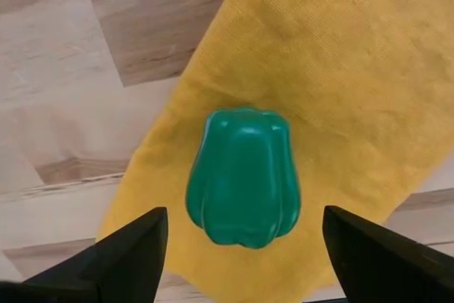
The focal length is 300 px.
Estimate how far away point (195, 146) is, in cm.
14.2
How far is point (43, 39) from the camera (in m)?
0.124
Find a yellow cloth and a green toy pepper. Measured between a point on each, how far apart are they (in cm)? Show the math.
Yellow cloth: at (363, 84), depth ≈ 12.0 cm
Green toy pepper: at (245, 178), depth ≈ 10.9 cm
Gap in the image plane ≈ 6.1 cm
Depth gap = 12.0 - 10.9 = 1.1 cm
Total distance = √(gap in the image plane² + depth gap²) = √(6.1² + 1.1²) = 6.2 cm
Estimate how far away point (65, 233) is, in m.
0.189
